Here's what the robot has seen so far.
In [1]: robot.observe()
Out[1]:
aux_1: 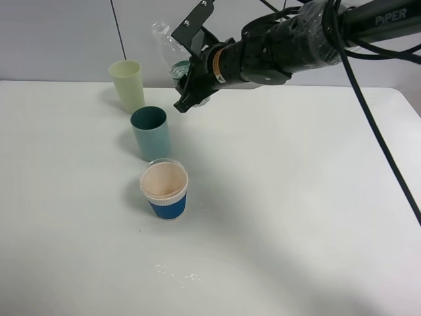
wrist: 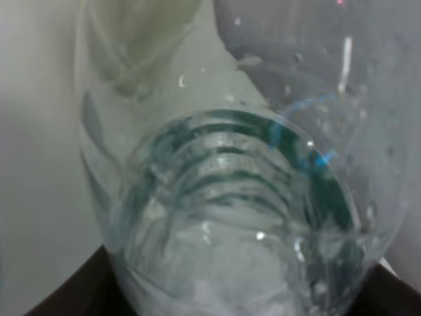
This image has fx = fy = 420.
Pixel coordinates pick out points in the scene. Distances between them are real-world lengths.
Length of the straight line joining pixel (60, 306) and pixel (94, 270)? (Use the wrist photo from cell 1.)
approximately 18 millimeters
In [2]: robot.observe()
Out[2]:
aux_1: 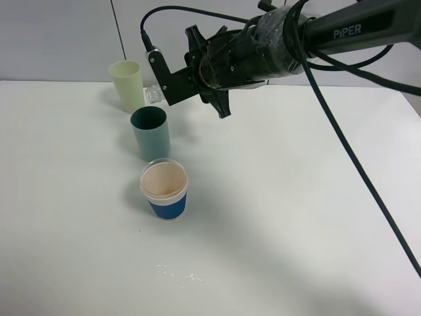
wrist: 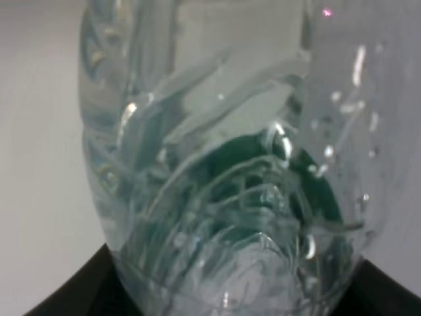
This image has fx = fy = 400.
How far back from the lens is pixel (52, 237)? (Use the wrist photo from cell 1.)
approximately 222 millimeters
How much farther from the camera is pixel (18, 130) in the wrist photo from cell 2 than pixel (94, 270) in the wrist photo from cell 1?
76 millimeters
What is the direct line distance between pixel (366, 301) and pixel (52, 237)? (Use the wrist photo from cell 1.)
approximately 167 millimeters
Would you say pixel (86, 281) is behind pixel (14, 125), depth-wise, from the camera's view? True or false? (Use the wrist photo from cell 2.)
false
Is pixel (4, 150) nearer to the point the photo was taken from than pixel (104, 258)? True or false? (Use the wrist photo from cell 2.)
false
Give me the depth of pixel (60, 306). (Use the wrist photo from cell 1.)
approximately 91 millimeters
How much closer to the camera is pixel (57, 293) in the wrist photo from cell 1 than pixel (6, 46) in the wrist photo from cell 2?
73 millimeters
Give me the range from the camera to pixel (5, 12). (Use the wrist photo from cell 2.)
approximately 160 millimeters
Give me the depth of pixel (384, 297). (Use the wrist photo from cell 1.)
approximately 98 millimeters
